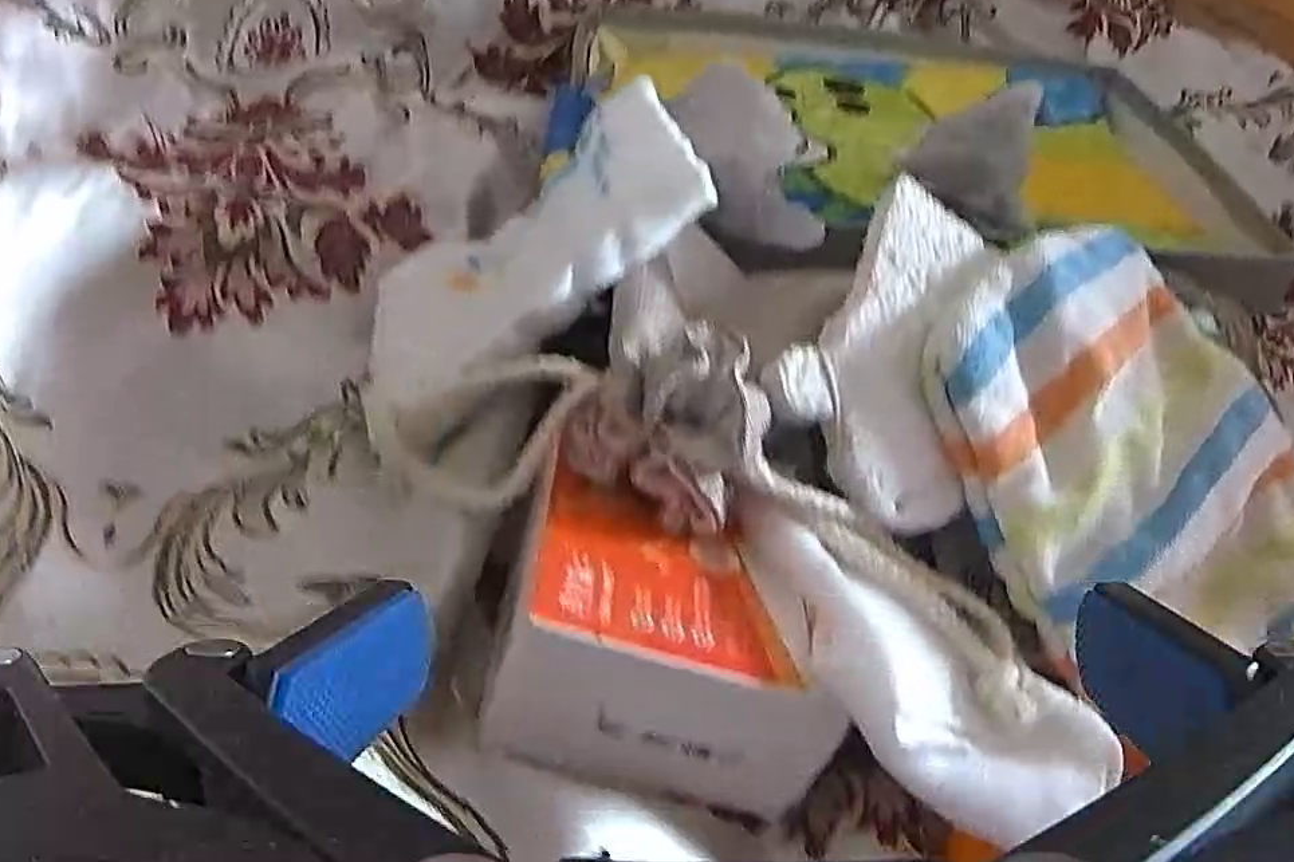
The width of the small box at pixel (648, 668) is 66 mm.
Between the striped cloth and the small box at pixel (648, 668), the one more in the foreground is the small box.
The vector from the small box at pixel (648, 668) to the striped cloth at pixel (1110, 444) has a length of 140 mm.
